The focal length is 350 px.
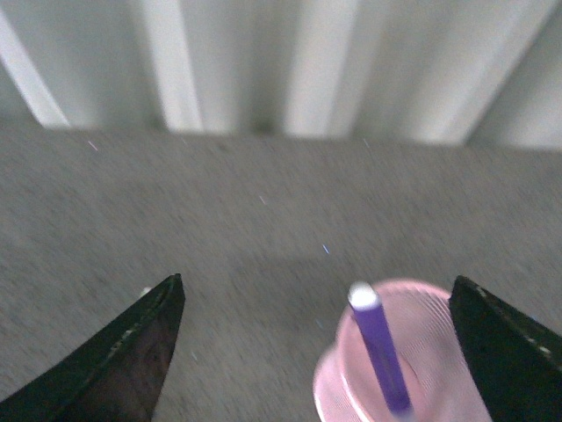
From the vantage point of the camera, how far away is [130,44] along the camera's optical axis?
384mm

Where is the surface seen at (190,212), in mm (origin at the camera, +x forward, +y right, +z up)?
(343, -89, 4)

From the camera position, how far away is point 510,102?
0.45 metres

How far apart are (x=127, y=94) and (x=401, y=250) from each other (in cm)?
35.9

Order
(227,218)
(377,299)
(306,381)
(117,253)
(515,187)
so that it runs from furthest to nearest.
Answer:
(515,187)
(227,218)
(117,253)
(306,381)
(377,299)

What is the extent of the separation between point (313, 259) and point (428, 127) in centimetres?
24.4

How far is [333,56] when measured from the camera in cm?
33.9

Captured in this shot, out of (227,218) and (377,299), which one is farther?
(227,218)

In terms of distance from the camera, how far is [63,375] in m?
0.06

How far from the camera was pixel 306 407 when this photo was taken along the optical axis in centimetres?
24.7

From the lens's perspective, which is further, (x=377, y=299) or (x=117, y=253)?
(x=117, y=253)

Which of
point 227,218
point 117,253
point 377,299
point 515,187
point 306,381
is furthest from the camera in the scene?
point 515,187

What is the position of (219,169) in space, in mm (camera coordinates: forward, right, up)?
(382, -68, 51)

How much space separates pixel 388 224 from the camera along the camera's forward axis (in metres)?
0.36

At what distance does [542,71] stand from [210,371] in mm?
476

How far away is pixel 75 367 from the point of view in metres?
0.06

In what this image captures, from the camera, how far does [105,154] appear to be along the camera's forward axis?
0.38m

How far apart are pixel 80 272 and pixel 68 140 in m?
0.18

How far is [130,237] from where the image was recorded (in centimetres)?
31.9

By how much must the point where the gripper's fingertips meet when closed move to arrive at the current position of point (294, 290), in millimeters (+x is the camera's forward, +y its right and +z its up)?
(200, 3, -42)

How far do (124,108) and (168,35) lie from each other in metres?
0.14

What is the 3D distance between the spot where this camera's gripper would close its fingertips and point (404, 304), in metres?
0.12

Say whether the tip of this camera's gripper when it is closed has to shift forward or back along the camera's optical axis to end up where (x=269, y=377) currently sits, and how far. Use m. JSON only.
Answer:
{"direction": "forward", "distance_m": 0.156}

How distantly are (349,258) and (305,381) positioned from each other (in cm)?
11.7

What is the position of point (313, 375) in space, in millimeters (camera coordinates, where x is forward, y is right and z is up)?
(261, 24, -119)

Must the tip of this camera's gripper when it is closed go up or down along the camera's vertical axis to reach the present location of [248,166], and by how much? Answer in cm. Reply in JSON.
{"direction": "up", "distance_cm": 7.6}
